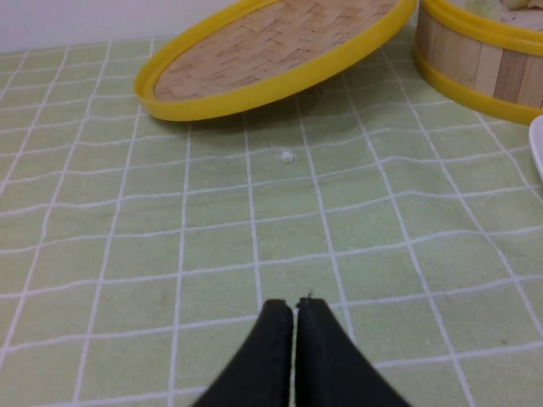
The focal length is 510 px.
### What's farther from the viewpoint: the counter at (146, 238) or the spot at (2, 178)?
spot at (2, 178)

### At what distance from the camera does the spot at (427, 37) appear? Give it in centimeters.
44.9

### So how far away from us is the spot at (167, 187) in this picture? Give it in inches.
15.0

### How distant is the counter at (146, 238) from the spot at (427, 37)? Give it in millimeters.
298

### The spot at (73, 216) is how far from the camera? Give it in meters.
0.366

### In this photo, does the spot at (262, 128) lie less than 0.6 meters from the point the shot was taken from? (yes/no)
yes

